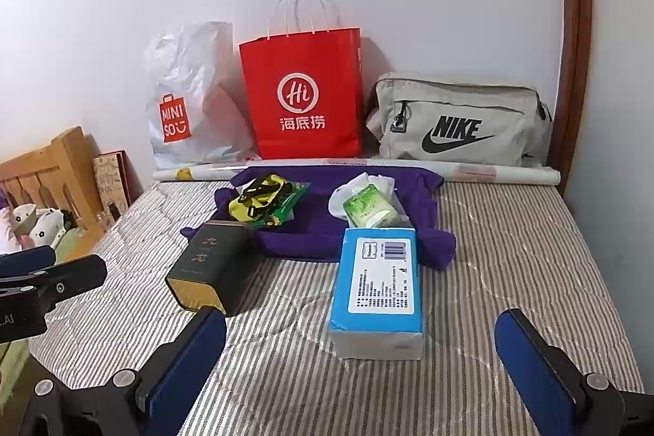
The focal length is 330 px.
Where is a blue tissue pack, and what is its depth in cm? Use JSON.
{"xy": [376, 312], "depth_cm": 31.1}
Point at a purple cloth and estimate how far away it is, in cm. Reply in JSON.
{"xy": [417, 187], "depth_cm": 54.9}
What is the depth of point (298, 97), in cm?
62.5
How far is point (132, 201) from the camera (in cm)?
93.8
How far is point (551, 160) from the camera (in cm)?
74.9
